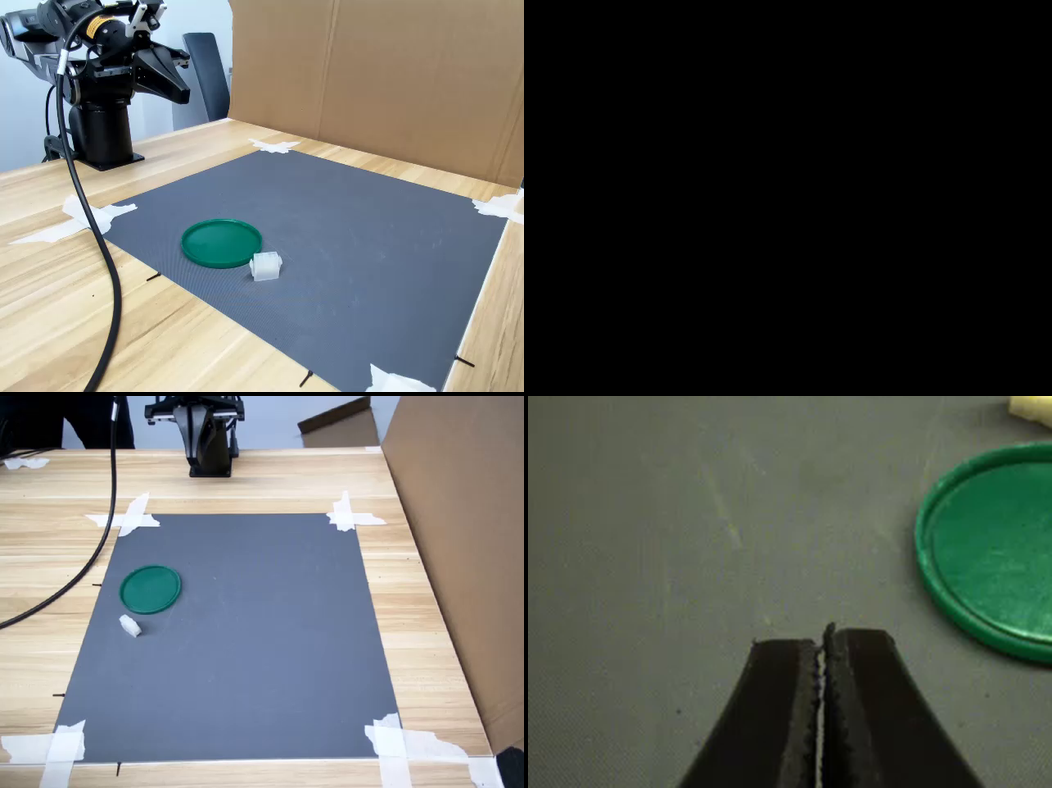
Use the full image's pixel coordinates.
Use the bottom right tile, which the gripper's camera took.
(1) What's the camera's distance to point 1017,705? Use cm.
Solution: 30.2 cm.
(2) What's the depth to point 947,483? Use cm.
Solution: 35.3 cm.
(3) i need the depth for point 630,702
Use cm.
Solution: 31.8 cm.
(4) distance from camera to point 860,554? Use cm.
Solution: 34.2 cm.
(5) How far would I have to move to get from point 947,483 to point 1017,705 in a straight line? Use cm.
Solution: 8.2 cm.
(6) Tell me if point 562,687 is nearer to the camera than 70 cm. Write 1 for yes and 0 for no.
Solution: 1
